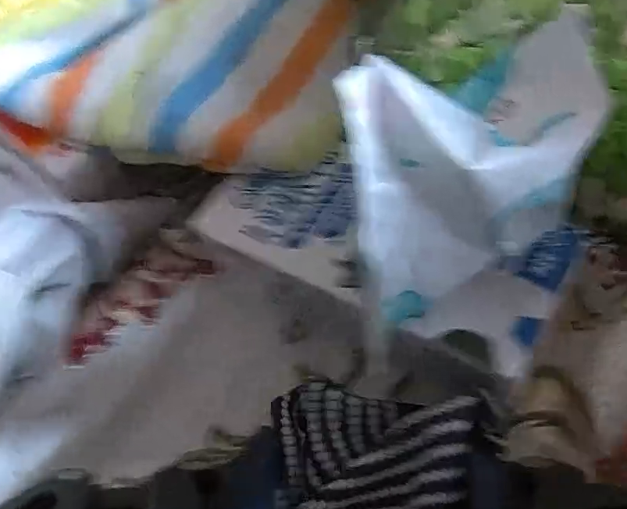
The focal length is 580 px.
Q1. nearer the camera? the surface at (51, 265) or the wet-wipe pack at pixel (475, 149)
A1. wet-wipe pack at pixel (475, 149)

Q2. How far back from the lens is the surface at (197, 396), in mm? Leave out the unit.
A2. 182

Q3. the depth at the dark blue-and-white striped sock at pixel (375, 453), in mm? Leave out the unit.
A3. 111

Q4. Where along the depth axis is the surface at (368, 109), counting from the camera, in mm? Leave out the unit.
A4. 95

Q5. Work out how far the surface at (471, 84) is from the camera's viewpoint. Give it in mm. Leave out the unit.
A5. 137

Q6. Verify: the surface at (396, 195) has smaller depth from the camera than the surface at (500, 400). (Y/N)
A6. Y

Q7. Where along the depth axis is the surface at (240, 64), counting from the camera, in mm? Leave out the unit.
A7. 194

